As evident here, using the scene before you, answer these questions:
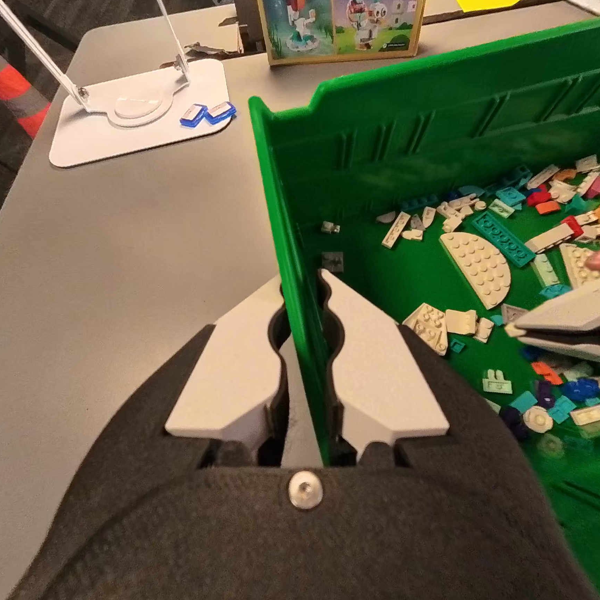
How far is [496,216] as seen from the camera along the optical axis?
0.721 ft

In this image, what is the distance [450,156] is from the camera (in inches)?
7.53

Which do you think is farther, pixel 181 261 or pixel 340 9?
pixel 340 9

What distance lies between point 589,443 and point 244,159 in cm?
36.7

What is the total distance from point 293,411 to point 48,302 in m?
0.24

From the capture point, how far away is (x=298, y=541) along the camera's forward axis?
44 mm

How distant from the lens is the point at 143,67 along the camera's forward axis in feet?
1.38

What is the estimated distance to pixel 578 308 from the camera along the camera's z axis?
0.429 feet

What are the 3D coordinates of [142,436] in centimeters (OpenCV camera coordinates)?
(-3.5, 3.0, 6.4)

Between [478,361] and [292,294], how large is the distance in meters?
0.15

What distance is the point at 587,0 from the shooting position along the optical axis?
1.167ft

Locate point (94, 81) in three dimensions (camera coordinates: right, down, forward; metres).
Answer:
(-0.299, -0.319, 0.419)

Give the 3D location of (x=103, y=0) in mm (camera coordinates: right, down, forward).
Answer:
(-1662, -2549, 2435)

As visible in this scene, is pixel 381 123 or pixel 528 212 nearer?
pixel 381 123

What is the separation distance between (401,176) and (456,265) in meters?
0.08

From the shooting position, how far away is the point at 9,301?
0.27m

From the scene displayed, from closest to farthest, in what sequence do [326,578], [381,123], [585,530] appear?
[326,578], [585,530], [381,123]

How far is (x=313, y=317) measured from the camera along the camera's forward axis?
13.4 centimetres

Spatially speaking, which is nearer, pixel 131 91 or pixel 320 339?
pixel 320 339

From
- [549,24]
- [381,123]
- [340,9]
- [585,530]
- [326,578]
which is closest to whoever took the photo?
[326,578]

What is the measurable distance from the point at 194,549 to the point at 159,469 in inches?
0.73

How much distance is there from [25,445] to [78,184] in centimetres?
26.7

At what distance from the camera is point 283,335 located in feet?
0.35
